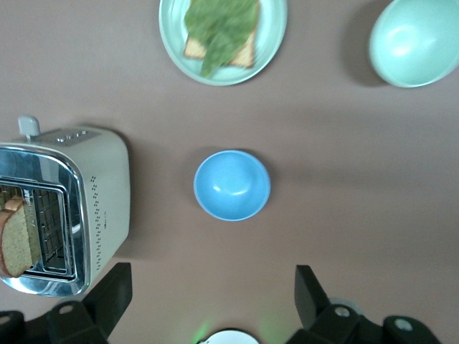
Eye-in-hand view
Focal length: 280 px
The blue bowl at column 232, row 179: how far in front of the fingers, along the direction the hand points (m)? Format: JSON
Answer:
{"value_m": 0.385}
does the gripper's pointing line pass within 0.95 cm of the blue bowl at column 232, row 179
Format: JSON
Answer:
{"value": false}
